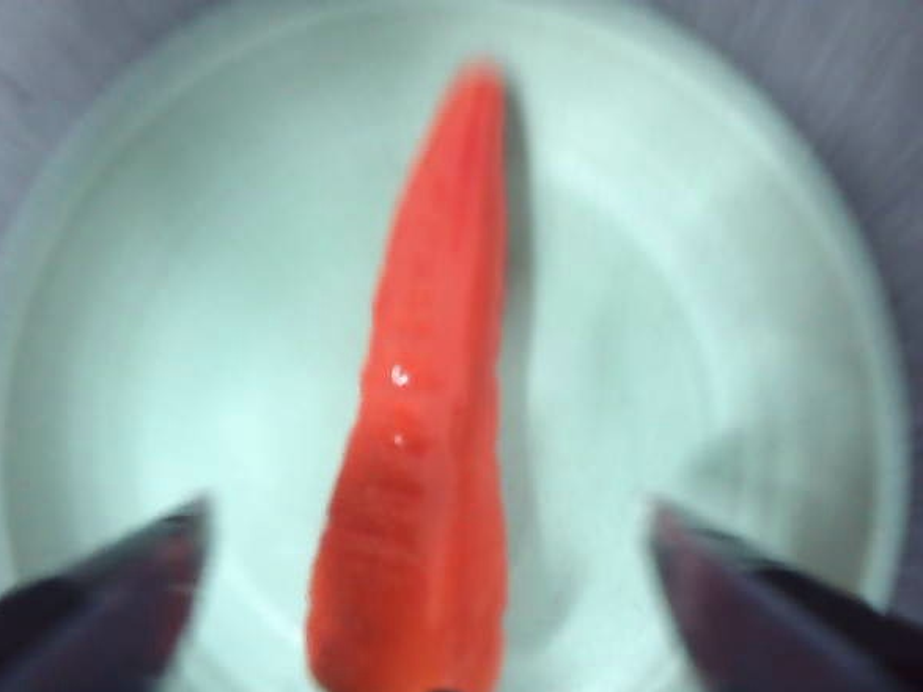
<question>Tell me how to nudge the arm so it's aiming right at the carrot seen at <420, 442>. [cm]</question>
<answer>left: 0.2 cm, up: 1.1 cm</answer>
<question>Forward gap along the gripper's axis between gripper tips and the carrot seen at <420, 442>? [cm]</question>
<answer>about 0.7 cm</answer>
